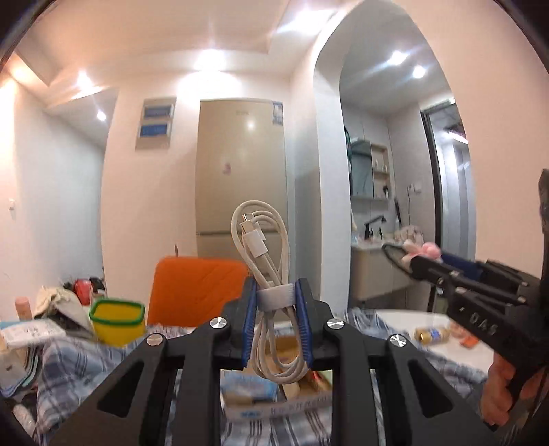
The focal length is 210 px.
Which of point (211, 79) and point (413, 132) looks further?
point (413, 132)

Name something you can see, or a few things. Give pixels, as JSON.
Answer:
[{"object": "cable", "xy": [264, 261]}]

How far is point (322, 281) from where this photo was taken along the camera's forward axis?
4.533 ft

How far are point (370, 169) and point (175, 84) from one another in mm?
2103

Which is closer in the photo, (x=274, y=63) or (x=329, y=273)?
(x=329, y=273)

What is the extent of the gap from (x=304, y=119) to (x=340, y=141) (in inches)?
14.20

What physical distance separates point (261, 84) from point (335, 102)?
2.554ft

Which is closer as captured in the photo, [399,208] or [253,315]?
[253,315]

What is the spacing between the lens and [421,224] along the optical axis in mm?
1753

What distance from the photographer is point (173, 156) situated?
1499 millimetres

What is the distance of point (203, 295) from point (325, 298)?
3.344ft

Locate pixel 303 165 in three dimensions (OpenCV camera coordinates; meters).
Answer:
(0.240, -0.503, 1.598)

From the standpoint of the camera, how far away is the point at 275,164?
3.939ft

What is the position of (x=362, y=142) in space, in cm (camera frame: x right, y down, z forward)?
(92.0, -89.9, 191.4)

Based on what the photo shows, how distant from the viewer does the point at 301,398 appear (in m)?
0.225

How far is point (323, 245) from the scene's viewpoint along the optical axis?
1374 mm

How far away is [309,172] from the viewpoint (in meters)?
1.515

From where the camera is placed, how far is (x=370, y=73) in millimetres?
1384
